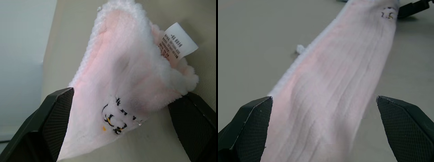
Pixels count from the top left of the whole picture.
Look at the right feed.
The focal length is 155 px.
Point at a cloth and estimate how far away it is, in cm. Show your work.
Location: (342, 84)
Edge pixels: (284, 73), (366, 106)
Apparent size = sqrt((366 - 284)**2 + (106 - 73)**2) = 88 px
True size ~ 11.3 cm
Distance = focal length * true size / apparent size = 155 * 11.3 / 88 = 19.9 cm
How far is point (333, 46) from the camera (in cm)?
25.2
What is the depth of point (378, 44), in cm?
25.8
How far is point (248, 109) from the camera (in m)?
0.073
